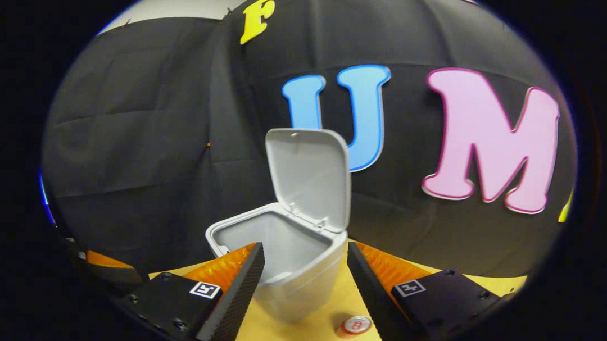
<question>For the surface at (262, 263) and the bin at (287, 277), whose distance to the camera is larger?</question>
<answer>the bin at (287, 277)</answer>
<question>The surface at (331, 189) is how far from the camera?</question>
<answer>28.5 centimetres</answer>
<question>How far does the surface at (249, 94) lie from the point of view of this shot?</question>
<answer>63.9 centimetres</answer>
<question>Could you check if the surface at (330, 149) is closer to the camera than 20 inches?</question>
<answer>yep</answer>
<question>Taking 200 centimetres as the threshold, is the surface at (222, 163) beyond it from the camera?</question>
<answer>nope</answer>
